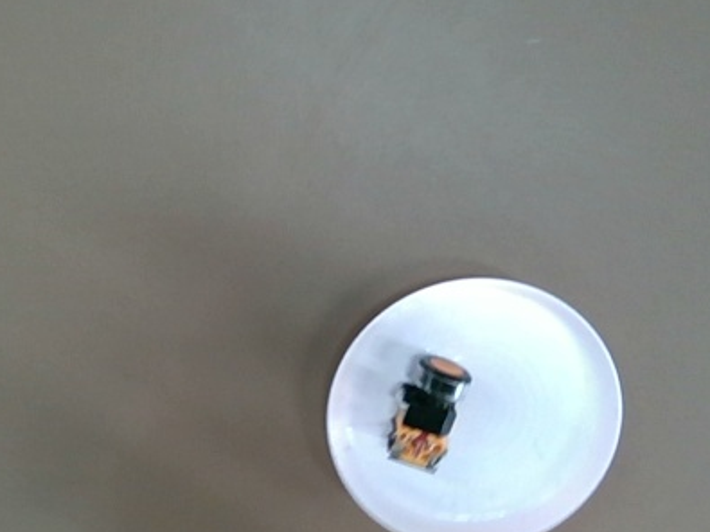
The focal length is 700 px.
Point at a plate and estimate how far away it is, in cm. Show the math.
Location: (536, 432)
Opposite edges: (328, 415), (621, 415)
Size in the image = 621 - 328 = 293 px
Real size ~ 18.6 cm
Depth = focal length * real size / size in the image = 700 * 18.6 / 293 = 44.4 cm
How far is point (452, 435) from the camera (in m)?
0.458
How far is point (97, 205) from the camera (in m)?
0.437
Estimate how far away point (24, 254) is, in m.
0.449
